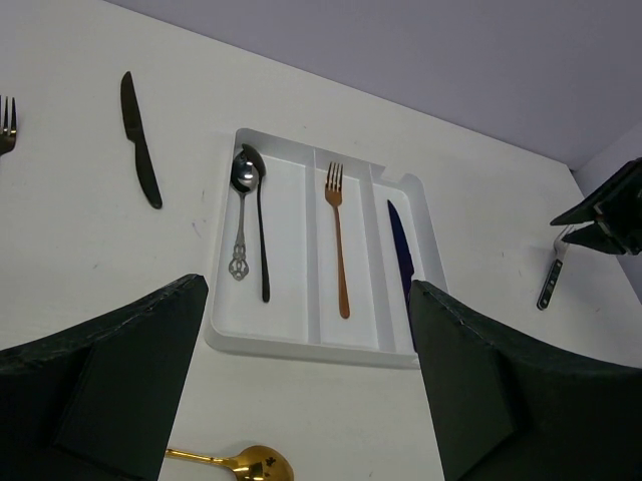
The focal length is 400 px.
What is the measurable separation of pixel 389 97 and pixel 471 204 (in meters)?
0.249

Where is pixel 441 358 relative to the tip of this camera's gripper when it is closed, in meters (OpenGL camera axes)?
(0.040, -0.015, 0.040)

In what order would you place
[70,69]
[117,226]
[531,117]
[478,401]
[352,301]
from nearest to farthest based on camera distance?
[478,401] → [117,226] → [352,301] → [70,69] → [531,117]

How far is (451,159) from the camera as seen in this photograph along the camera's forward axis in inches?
26.93

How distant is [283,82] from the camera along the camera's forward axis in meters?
0.620

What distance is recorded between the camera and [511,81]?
692mm

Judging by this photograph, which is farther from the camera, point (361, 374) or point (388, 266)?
point (388, 266)

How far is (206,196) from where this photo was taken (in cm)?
43.9

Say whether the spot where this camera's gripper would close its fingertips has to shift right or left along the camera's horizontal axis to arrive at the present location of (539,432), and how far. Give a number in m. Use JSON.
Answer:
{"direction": "right", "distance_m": 0.041}

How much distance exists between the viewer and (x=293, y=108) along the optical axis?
592mm

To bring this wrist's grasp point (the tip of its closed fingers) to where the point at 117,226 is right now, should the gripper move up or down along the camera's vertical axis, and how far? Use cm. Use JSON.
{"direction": "up", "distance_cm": 3.3}

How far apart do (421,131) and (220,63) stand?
355 millimetres

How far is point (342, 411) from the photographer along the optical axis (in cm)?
36.5

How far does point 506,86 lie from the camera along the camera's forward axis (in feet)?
2.293

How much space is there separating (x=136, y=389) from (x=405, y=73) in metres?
0.692

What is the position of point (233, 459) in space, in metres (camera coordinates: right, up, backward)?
(-0.067, -0.165, -0.300)

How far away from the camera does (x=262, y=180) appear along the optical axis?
0.482 meters

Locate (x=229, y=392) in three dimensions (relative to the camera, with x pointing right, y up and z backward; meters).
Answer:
(-0.079, -0.127, -0.336)

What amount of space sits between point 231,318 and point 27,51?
40.2cm

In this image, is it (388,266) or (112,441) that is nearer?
(112,441)

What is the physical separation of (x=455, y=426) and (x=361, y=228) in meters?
0.409

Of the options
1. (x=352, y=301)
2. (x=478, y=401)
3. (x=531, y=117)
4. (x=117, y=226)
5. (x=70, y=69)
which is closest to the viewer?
(x=478, y=401)

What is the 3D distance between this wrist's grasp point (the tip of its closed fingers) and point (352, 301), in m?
0.292

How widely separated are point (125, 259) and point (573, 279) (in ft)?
2.103

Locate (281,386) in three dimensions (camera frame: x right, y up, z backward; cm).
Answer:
(-3.6, -12.9, -35.6)

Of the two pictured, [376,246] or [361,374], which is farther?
[376,246]

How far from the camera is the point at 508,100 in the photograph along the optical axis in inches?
28.46
